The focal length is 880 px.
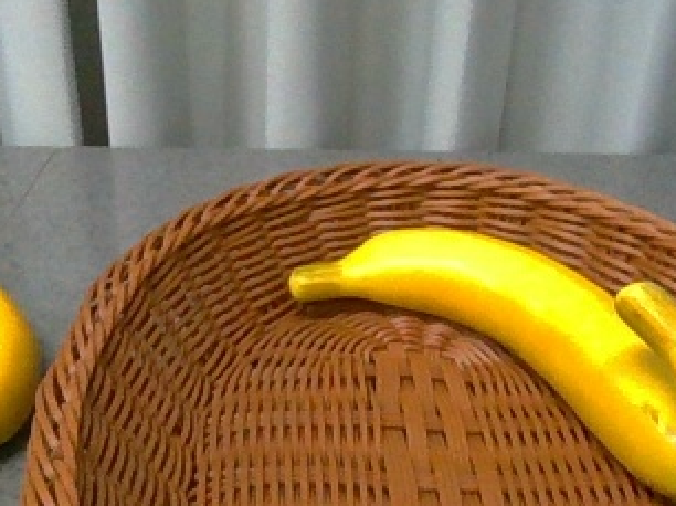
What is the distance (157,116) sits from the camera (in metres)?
0.63

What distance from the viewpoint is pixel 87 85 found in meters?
0.62

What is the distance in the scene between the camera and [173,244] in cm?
35.3

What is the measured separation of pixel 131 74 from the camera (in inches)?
24.10

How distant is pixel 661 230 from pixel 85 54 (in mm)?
413

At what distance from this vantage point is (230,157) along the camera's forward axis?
619mm

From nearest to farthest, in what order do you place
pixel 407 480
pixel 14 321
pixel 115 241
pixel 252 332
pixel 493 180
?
pixel 407 480
pixel 14 321
pixel 252 332
pixel 493 180
pixel 115 241

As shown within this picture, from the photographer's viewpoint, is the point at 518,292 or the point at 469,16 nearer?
the point at 518,292

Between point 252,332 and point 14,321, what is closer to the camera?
point 14,321

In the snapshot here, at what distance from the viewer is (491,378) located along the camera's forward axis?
37.1cm

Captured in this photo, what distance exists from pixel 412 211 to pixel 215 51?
0.902 feet

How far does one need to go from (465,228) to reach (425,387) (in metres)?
0.09

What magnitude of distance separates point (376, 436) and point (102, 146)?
1.220ft

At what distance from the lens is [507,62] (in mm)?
644

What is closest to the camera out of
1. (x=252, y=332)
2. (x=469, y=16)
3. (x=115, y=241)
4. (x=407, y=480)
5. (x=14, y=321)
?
(x=407, y=480)

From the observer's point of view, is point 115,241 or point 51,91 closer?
point 115,241

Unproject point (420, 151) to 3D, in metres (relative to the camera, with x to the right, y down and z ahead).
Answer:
(0.059, -0.074, 0.664)

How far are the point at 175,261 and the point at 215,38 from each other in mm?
317

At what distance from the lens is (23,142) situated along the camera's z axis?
2.076ft

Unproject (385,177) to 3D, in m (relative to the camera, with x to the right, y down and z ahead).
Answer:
(0.021, -0.035, 0.417)

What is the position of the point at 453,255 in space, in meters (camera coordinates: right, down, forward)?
(0.049, 0.001, 0.389)

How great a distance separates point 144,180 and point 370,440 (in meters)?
0.30

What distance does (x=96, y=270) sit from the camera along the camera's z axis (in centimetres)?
46.3
